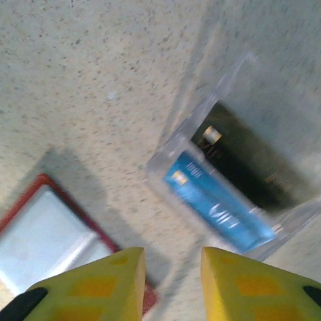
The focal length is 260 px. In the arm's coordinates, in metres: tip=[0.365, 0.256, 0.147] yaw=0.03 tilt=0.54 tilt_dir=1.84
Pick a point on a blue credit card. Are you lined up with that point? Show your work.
Blue credit card: pixel (221, 204)
Where the gripper would land: (194, 213)
Offset right in the image ≈ 0.021 m
Offset up in the image ≈ 0.011 m
Image right, in the arm's axes = (cos(yaw), sin(yaw)) = (cos(0.03), sin(0.03)) = (1.000, 0.030)
Image up, in the arm's axes = (-sin(yaw), cos(yaw)) = (-0.030, 1.000)
Move = offset right × image right + offset up × image up = 0.021 × (1.000, 0.030) + 0.011 × (-0.030, 1.000) = (0.021, 0.012) m
New position = tip + move = (0.365, 0.256) + (0.021, 0.012) = (0.386, 0.268) m
Length of the move = √(0.021² + 0.012²) = 0.024 m
Lined up (within 0.02 m)? 0.024 ≥ 0.02, so no
